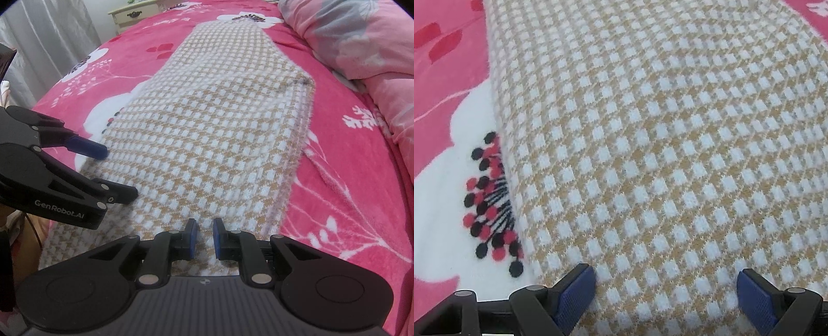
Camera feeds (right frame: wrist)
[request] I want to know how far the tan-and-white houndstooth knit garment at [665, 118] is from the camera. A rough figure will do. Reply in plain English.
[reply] Approximately 17 cm.
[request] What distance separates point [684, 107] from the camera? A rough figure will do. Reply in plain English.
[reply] The depth is 18 cm.
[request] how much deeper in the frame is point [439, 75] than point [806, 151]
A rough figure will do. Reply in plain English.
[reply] Point [439, 75] is 12 cm farther back.
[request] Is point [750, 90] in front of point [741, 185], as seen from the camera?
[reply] no
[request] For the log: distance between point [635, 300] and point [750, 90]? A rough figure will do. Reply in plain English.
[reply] About 13 cm.
